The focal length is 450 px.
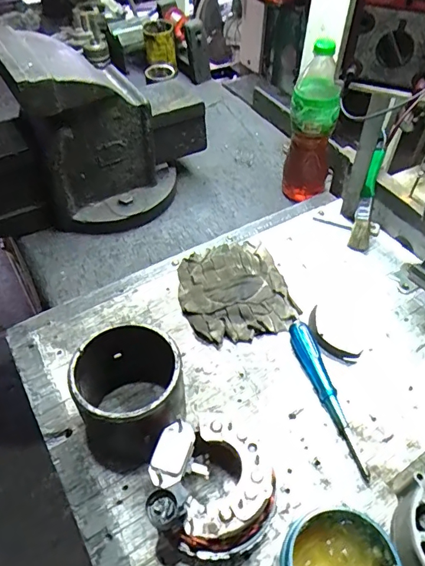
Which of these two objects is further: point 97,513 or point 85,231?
point 85,231

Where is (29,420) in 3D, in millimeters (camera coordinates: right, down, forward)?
(-565, 424, 1402)

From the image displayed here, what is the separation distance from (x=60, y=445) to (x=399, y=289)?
0.50 metres

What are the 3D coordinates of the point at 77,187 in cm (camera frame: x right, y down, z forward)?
(-21.5, -15.2, 72.3)

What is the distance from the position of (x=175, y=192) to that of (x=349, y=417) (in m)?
0.50

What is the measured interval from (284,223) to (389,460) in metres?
0.40

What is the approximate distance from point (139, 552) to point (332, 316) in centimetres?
36.6

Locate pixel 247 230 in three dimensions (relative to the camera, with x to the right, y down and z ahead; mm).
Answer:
(57, -87, 745)

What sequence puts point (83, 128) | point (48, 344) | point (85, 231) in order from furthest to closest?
point (85, 231), point (83, 128), point (48, 344)

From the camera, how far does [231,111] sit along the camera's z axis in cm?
102.7

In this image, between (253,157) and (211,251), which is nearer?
(211,251)

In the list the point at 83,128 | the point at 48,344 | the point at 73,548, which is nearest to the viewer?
the point at 48,344

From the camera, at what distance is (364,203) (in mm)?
707

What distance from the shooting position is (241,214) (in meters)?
0.83

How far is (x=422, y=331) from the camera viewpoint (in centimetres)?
60.9

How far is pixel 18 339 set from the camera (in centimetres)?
60.1

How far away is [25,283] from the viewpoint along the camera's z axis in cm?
172.5

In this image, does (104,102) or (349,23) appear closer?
(349,23)

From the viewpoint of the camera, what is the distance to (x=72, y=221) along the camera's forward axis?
29.63 inches

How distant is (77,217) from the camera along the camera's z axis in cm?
75.1

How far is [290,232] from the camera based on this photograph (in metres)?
0.74

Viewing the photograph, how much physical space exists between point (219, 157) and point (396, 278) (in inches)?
17.20

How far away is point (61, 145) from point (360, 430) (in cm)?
55.6
